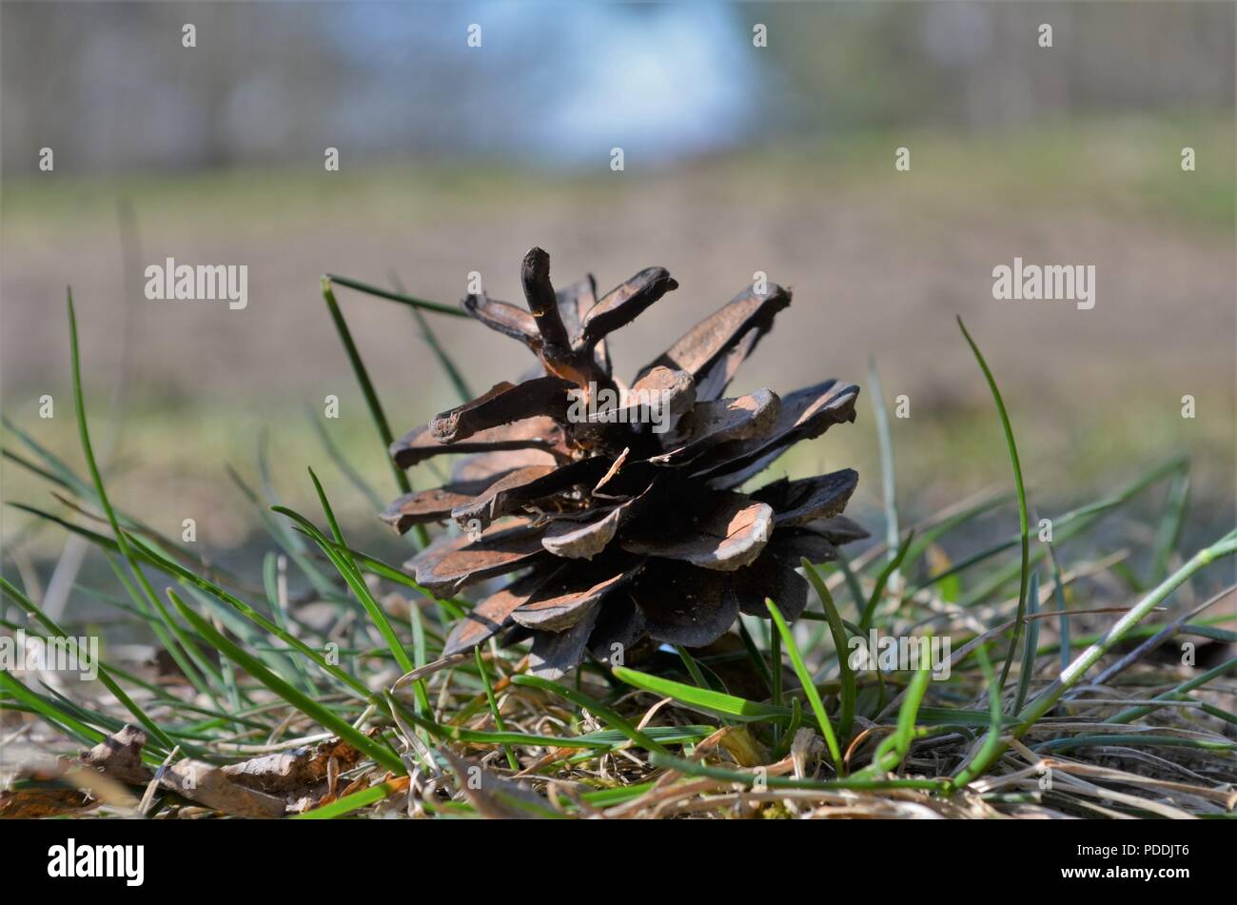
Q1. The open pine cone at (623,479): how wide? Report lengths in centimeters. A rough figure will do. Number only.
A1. 5

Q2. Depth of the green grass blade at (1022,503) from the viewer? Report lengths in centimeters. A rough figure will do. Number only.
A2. 15

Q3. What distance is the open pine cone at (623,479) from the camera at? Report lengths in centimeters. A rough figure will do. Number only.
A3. 16

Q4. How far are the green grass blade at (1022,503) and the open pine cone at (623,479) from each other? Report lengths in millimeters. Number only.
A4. 40

